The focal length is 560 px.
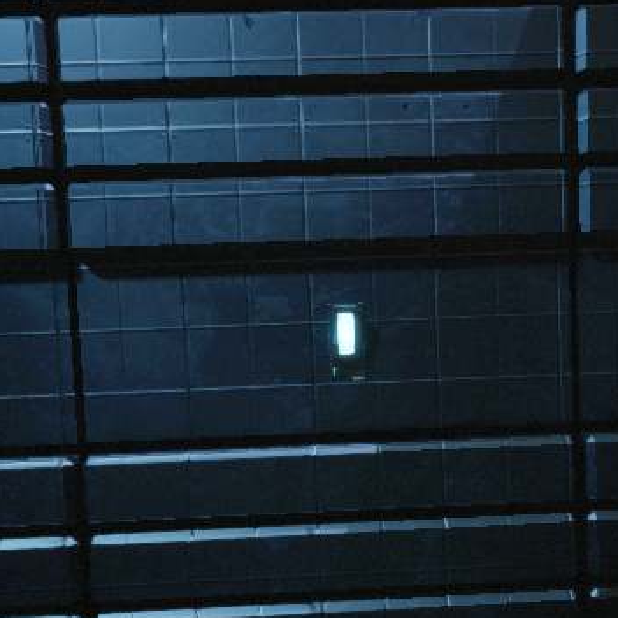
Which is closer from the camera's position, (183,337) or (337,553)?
(337,553)

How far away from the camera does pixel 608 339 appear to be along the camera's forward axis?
21.2 ft

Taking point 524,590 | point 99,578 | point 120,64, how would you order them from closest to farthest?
1. point 524,590
2. point 99,578
3. point 120,64

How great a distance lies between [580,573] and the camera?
609 centimetres

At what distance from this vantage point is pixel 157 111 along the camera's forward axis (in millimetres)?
7077

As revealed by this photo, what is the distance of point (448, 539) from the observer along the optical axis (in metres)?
6.22

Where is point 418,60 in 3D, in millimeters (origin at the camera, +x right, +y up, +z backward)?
(1314, 2807, -6815)

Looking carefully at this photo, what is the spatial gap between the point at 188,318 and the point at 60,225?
5.89 feet

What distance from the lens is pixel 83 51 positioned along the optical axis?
723 cm

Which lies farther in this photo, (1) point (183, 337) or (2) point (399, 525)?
(1) point (183, 337)

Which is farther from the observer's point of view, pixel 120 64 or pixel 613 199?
pixel 120 64

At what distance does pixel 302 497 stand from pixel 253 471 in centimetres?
66

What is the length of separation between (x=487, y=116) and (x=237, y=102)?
9.42ft

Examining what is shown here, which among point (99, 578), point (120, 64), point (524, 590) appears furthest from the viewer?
point (120, 64)

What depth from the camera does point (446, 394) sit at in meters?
6.61

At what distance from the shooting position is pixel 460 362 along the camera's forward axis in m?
6.62

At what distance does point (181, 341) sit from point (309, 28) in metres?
3.89

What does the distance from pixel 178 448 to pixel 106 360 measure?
1.35 meters

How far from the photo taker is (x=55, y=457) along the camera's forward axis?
696cm

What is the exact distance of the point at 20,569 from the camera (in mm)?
6738

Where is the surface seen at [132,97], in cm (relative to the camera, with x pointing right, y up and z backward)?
(-199, 240, -735)

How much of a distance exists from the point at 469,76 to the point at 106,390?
567cm

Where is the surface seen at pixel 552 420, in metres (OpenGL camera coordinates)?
(2.99, -1.37, -6.43)
